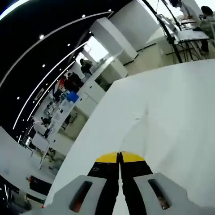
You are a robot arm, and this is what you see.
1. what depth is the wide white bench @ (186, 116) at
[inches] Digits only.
11.1
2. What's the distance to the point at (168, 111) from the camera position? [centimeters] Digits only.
36.9
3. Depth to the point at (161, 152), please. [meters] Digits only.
0.284
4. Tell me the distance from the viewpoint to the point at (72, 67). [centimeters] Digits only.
496.2
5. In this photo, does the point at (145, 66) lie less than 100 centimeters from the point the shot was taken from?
no
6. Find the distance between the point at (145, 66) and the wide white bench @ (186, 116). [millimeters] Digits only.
2777
